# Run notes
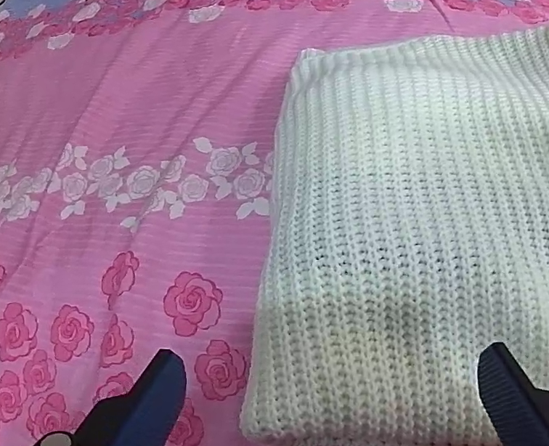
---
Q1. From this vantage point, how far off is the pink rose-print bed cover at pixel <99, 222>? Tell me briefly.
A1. Somewhere near 29.3 centimeters.

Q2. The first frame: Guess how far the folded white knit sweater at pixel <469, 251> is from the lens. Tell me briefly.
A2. 16.6 centimeters.

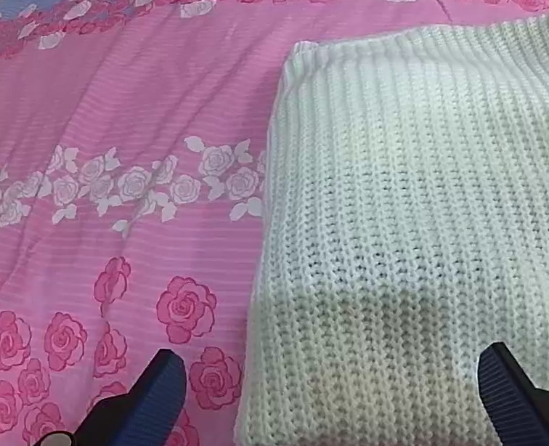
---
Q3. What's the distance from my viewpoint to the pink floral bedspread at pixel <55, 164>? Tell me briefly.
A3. Roughly 31.0 centimeters from the viewpoint.

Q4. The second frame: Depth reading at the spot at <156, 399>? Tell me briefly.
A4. Somewhere near 9.8 centimeters.

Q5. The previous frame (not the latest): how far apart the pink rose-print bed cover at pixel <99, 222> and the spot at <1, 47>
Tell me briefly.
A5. About 41.4 centimeters.

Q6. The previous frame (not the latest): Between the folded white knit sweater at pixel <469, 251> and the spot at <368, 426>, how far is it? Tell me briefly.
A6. About 8.0 centimeters apart.

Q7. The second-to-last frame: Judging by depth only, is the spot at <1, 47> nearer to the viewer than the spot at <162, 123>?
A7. No.

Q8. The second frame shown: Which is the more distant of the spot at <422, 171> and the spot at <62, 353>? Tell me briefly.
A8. the spot at <62, 353>

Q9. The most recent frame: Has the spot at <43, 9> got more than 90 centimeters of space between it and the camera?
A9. No.

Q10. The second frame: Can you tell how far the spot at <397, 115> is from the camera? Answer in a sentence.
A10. The camera is 19.5 centimeters from the spot at <397, 115>.

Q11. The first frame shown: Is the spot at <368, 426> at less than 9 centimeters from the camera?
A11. No.

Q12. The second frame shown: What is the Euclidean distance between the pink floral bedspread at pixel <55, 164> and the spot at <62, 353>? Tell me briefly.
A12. About 14.4 centimeters.

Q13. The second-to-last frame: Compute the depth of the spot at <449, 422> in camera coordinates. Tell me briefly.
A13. Depth: 14.9 centimeters.

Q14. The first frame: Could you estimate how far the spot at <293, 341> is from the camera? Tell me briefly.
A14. 17.0 centimeters from the camera.

